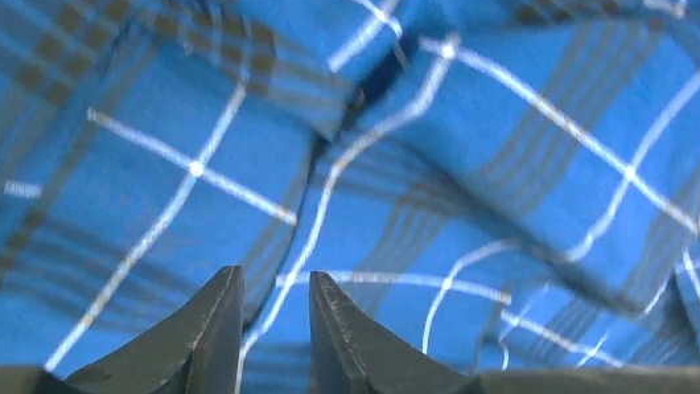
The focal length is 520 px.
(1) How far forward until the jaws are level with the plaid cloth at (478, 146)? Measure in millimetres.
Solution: 56 mm
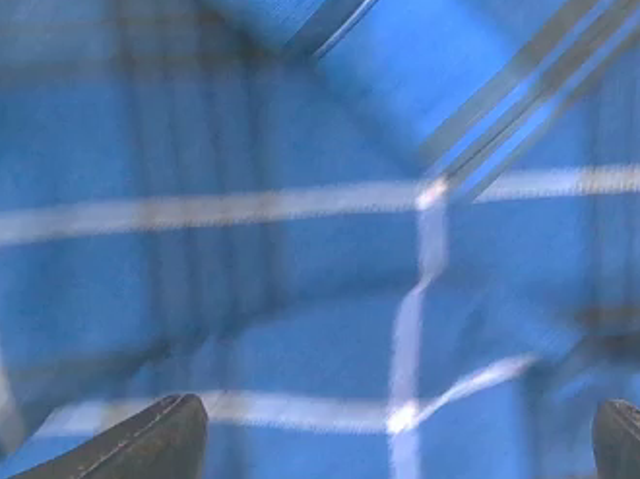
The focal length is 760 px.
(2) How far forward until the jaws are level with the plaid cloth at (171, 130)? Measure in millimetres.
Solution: 84 mm
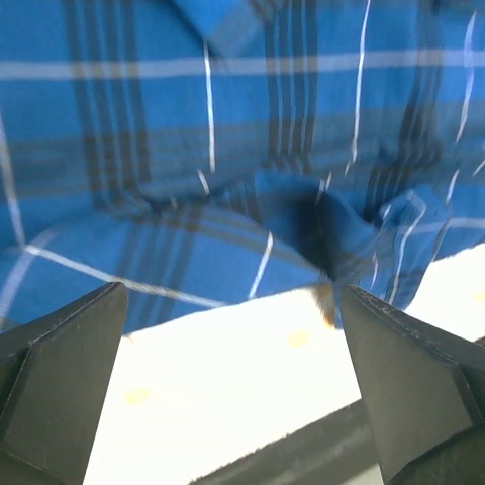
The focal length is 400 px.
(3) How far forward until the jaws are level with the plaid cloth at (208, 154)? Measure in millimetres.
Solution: 136 mm
